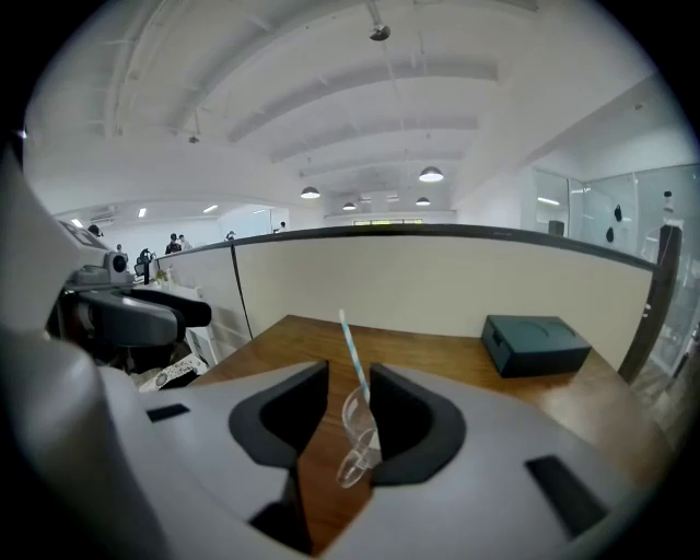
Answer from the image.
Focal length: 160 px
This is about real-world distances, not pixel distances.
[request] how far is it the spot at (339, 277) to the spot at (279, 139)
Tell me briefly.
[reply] About 459.8 centimetres apart.
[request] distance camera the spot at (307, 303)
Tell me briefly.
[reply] 51.9 centimetres or so.
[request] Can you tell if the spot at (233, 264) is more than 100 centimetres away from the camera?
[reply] no
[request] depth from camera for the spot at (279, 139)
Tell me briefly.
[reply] Roughly 305.6 centimetres from the viewpoint.
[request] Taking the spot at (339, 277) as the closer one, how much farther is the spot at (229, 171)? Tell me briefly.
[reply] About 255.3 centimetres further away.
